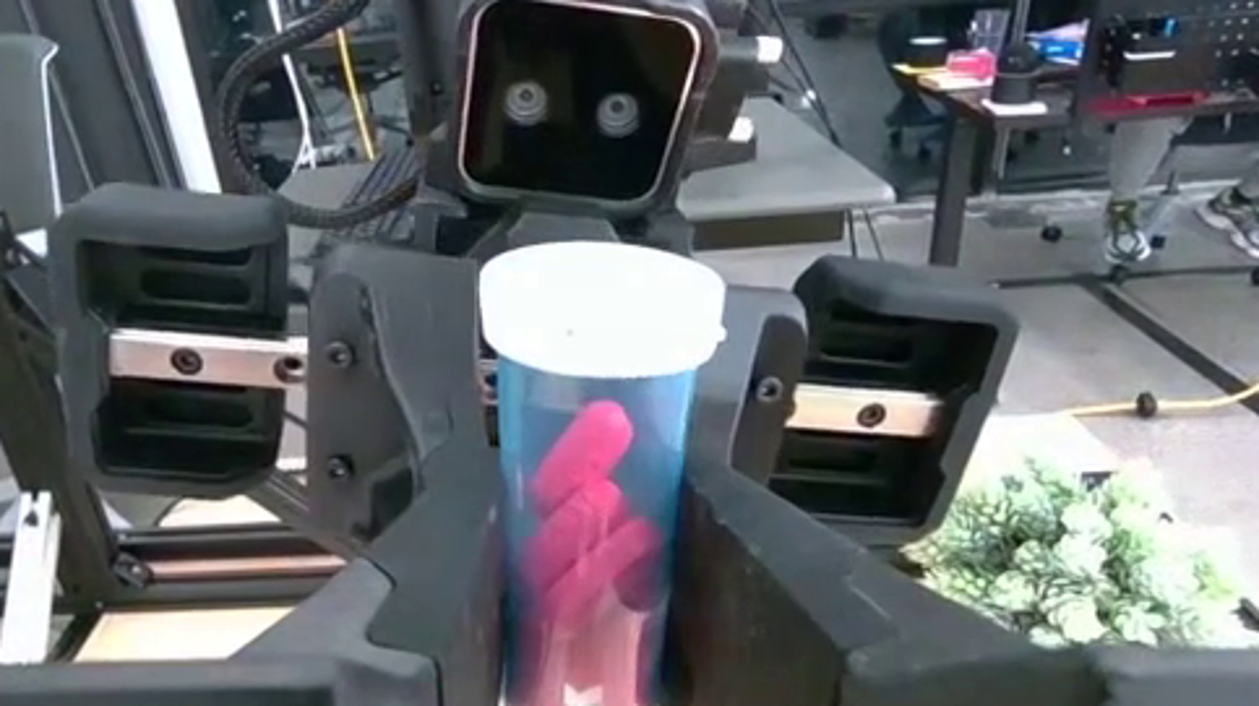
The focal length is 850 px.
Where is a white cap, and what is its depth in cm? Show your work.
Position in the image: (598, 311)
Edges: (480, 310), (723, 310)
Size in pixels = 723 - 480 = 243 px
Actual size ≈ 2.6 cm
Depth = focal length * actual size / size in pixels = 850 * 2.6 / 243 = 9.1 cm
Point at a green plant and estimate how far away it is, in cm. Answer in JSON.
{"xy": [1056, 550], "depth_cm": 39.6}
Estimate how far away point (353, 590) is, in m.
0.068
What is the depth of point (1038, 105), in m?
1.989
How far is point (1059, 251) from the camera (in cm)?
300.4
